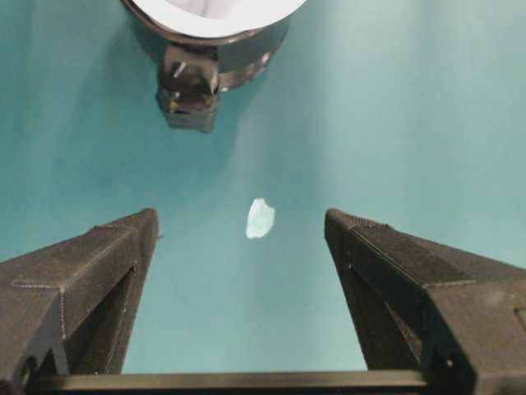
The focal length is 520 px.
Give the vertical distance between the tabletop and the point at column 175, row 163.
0.0 cm
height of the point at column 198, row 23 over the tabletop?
7.2 cm
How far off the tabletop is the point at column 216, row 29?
7.0 cm
